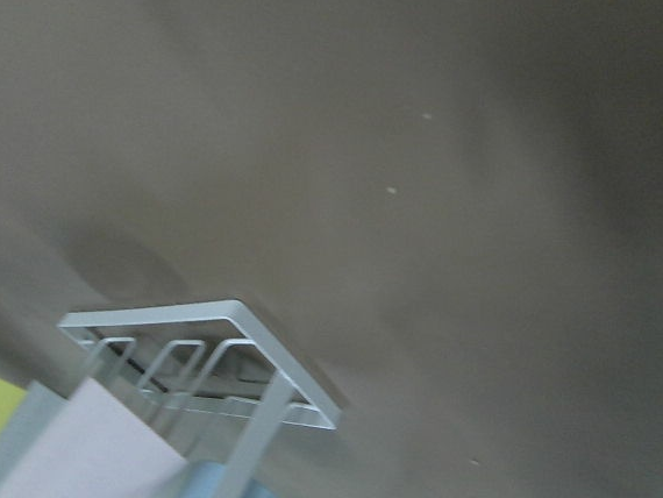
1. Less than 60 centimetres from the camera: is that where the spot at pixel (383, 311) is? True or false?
True
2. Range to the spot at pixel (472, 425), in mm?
Approximately 335 millimetres
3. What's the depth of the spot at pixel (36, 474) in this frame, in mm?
Approximately 309 millimetres
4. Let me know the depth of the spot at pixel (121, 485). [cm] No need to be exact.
Approximately 32 centimetres
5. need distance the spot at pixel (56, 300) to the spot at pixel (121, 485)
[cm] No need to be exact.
Approximately 20 centimetres
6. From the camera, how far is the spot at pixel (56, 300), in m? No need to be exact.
Approximately 0.46 metres
